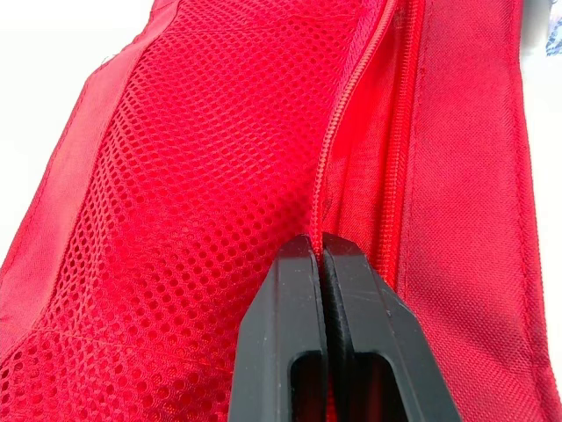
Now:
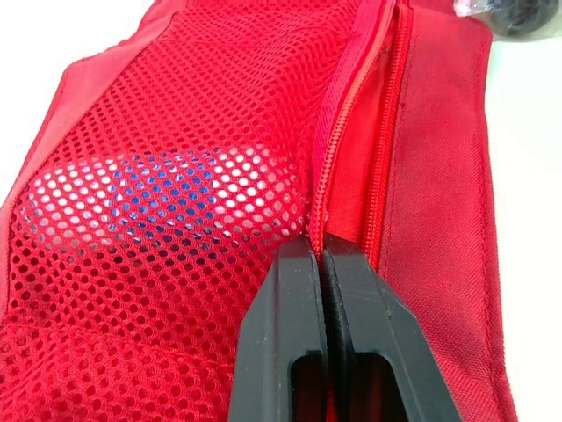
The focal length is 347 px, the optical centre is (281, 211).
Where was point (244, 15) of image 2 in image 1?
out of view
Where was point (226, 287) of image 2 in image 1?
moved
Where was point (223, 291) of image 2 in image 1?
moved
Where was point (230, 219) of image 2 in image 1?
moved
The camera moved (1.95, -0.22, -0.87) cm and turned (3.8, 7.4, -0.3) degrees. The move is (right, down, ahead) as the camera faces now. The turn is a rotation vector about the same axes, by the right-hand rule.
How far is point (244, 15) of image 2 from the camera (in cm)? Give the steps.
Match in image 1: out of view, so can't triangulate
Depth by eye ≈ 15.6 cm
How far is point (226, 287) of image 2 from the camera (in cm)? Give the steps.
Match in image 1: it moved, so can't triangulate
Depth by eye ≈ 9.6 cm
